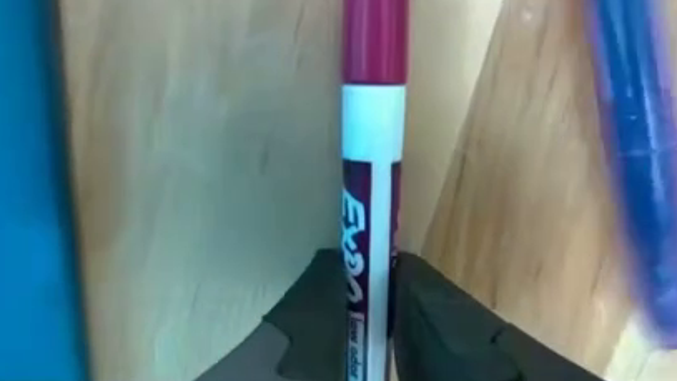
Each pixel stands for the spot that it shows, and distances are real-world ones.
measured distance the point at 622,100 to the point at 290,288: 60mm
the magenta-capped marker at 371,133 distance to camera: 83mm
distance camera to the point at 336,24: 80mm
